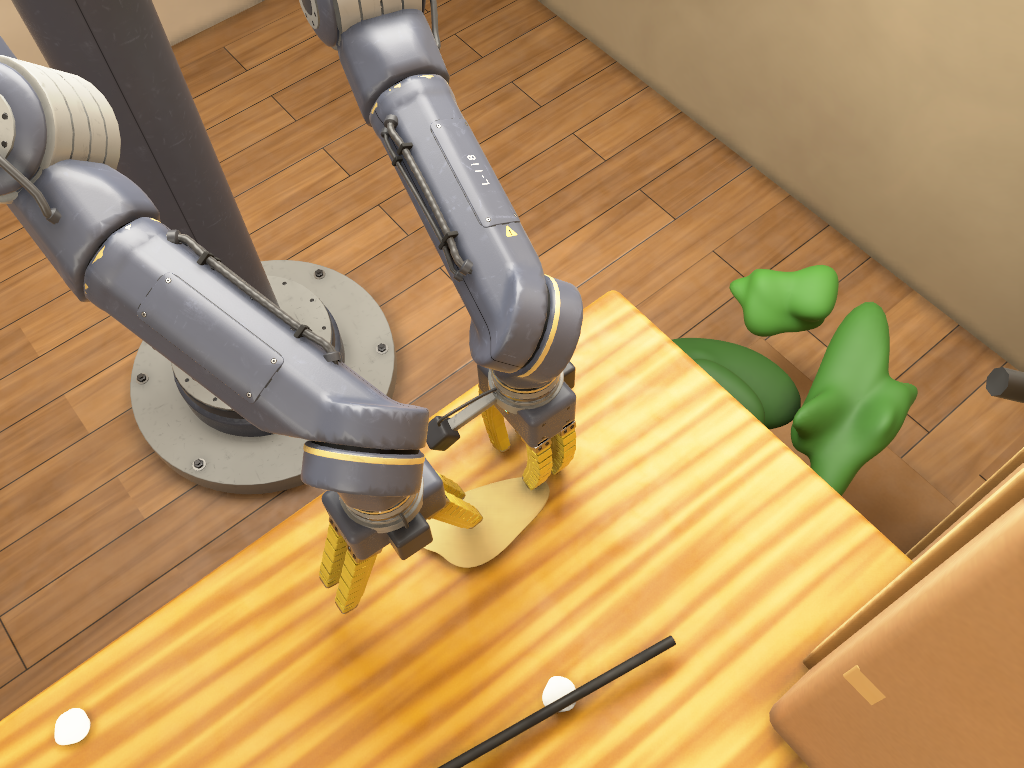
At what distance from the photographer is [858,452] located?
1371 millimetres

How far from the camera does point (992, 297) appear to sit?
1801 mm

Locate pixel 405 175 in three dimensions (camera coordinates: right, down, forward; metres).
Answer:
(-0.091, -0.177, 0.759)

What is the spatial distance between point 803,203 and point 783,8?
458 millimetres

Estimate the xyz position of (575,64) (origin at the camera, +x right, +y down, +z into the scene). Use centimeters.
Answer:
(16.6, -83.7, 233.5)

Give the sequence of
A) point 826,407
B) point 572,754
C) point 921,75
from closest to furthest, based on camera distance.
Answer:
point 572,754
point 826,407
point 921,75

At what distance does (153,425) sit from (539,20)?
1.481 meters

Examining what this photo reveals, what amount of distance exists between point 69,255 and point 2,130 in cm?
9.4

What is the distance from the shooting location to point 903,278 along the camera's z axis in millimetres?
1966

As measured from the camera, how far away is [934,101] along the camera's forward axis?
1649 mm

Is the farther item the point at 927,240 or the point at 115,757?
the point at 927,240

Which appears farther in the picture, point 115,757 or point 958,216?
point 958,216

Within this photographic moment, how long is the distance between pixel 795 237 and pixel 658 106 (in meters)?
0.508

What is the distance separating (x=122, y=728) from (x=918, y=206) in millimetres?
1693

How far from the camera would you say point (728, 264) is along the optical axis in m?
2.003

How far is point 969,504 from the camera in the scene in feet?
3.369

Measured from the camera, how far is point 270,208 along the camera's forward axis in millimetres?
2103

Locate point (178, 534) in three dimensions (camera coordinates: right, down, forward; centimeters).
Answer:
(-63.6, 28.7, 170.0)

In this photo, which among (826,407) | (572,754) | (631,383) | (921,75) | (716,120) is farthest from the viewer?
(716,120)

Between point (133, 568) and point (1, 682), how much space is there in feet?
0.918

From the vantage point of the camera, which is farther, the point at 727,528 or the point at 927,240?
the point at 927,240

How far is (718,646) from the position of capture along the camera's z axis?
85.4 centimetres

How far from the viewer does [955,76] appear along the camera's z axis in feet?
5.204
